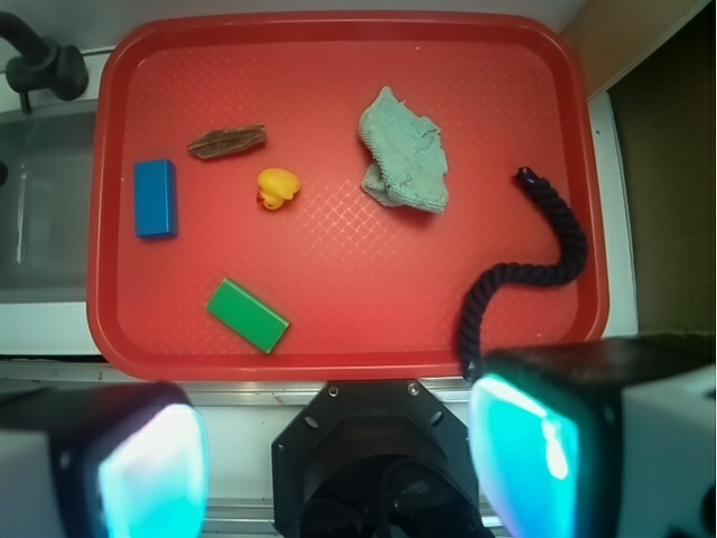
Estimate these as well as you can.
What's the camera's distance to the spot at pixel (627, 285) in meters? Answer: 0.301 m
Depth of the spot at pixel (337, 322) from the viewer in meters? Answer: 0.290 m
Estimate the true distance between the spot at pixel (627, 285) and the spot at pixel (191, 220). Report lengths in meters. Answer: 0.371 m
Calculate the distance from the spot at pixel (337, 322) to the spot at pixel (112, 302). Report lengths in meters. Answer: 0.179 m
